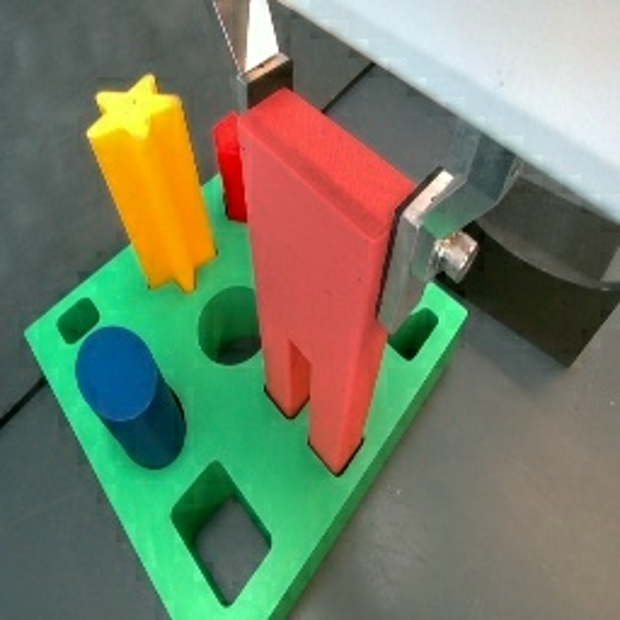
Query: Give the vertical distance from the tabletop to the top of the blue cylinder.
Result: 10.0 cm.
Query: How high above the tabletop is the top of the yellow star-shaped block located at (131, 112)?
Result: 15.1 cm.
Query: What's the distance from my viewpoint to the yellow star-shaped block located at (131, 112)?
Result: 21.9 cm.
